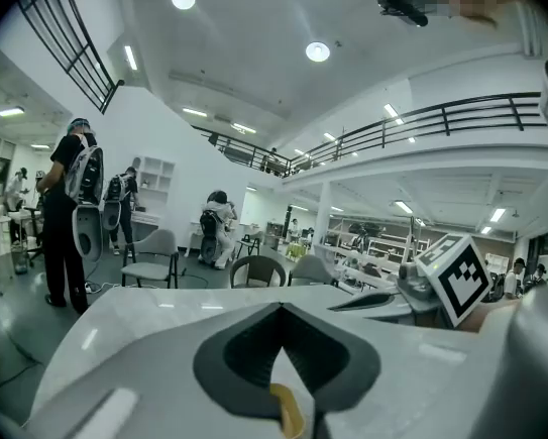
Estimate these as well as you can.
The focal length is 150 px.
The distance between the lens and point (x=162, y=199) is 9.2 feet.
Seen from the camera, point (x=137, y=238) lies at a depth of 8.2 feet.
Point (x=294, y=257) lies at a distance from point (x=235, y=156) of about 13.3 feet.
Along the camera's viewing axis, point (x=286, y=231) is 19.7 feet out.
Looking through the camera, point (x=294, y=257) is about 16.6 feet away.
